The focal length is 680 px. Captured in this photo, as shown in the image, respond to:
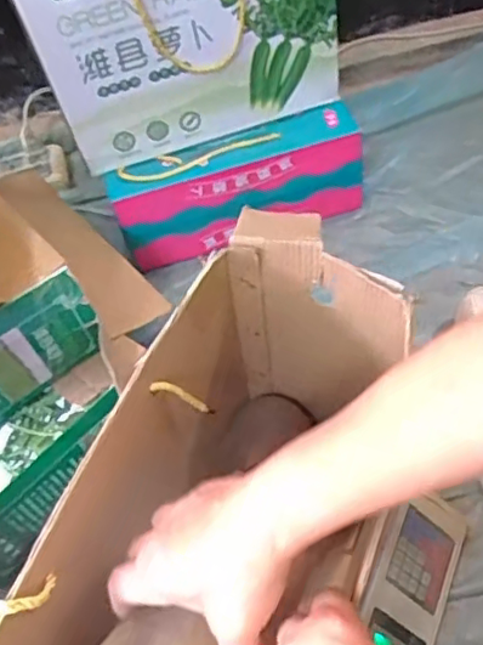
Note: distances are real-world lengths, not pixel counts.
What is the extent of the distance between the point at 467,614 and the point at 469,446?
45.8 centimetres

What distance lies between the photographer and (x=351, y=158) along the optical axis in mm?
902

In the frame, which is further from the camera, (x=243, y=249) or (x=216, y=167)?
(x=216, y=167)

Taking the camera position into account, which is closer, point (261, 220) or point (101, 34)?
point (261, 220)

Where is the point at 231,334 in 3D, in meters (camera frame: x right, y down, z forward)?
(-0.008, 0.010, 0.547)

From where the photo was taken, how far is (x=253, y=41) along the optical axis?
0.831 metres

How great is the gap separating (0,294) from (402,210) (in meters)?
0.591

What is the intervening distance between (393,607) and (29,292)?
44.0 cm

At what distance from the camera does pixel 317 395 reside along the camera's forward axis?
64.1cm

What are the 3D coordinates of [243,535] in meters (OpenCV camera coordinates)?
(0.001, 0.102, 0.326)

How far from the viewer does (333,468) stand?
30.9 centimetres

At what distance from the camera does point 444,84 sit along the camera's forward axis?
111.5 cm

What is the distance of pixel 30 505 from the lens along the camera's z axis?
69.6 cm

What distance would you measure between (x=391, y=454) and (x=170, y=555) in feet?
0.429

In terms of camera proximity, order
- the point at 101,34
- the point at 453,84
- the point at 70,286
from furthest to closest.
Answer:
the point at 453,84 > the point at 101,34 > the point at 70,286

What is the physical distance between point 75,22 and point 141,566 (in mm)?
610

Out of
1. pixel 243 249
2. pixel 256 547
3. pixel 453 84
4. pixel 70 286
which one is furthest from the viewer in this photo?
pixel 453 84

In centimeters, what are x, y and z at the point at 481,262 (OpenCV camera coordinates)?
(32.6, -8.1, 90.7)

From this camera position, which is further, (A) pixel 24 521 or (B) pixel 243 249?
(A) pixel 24 521

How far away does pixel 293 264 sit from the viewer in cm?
51.0

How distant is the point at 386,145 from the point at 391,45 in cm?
22.3

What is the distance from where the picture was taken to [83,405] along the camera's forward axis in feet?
2.318

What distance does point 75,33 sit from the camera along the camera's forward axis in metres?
0.762
